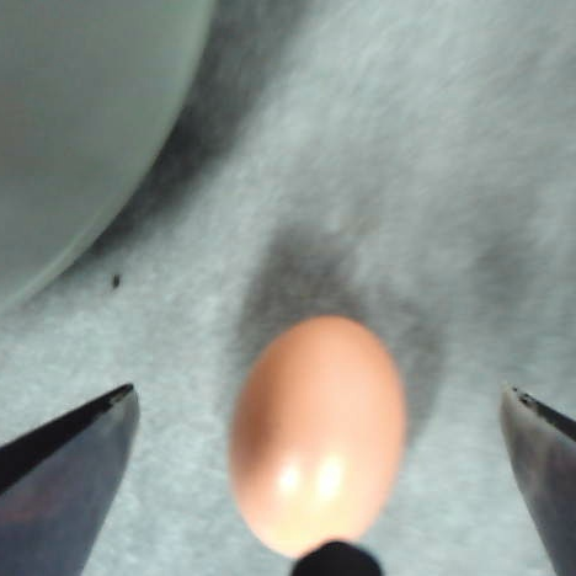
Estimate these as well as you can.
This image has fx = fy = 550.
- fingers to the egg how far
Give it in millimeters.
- roughly 10 millimetres
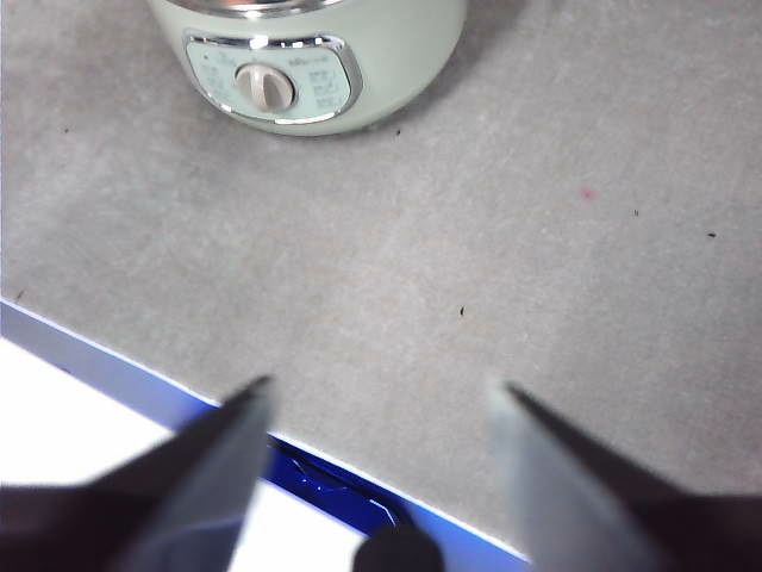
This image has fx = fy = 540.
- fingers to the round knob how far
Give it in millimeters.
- roughly 286 millimetres
